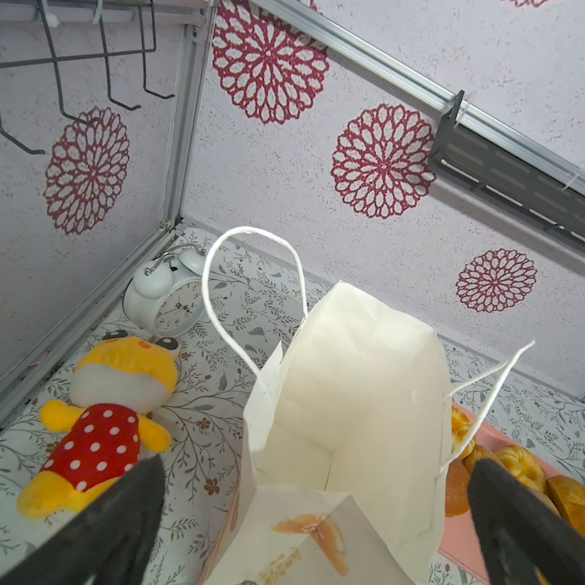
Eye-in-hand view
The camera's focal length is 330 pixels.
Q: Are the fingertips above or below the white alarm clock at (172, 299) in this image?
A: below
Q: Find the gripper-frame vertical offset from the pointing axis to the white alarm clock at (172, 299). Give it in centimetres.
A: down 13.4 centimetres
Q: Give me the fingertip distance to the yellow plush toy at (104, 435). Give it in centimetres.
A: 33.8 centimetres
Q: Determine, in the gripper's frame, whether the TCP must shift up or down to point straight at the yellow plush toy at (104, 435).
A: down
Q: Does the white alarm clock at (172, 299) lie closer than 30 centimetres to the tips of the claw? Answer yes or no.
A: no
